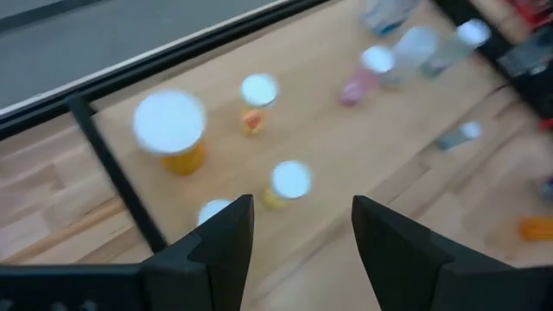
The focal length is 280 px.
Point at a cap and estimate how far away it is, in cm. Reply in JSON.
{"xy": [169, 113], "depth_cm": 18.4}
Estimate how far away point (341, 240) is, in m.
0.39
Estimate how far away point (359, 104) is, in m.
0.29
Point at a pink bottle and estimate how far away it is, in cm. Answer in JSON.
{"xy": [369, 76], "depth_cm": 24.3}
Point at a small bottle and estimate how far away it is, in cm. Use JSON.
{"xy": [260, 85], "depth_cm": 20.6}
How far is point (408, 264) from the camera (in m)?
0.07
